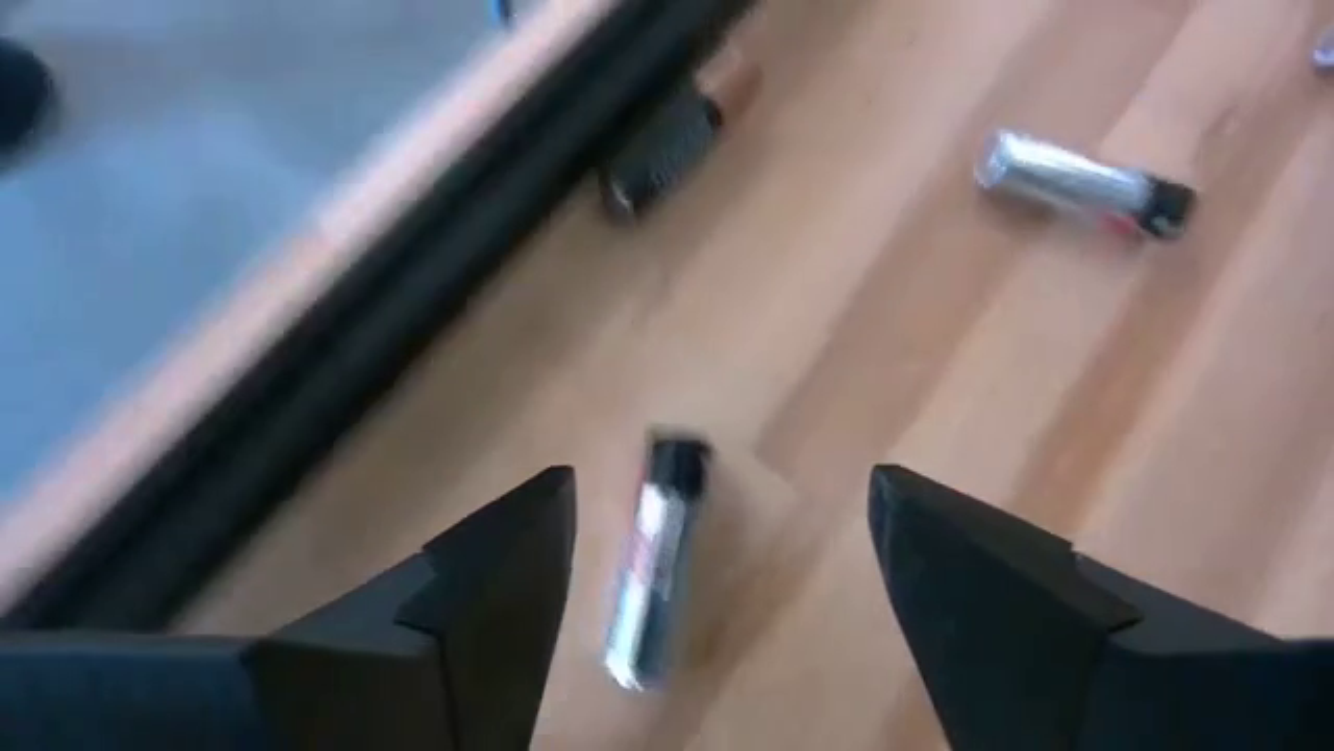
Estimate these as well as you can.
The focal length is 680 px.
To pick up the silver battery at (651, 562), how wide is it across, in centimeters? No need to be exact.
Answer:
1 centimeter
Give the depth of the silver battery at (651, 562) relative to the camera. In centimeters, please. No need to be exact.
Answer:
13 centimeters
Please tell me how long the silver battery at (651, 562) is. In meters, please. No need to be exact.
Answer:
0.05 meters
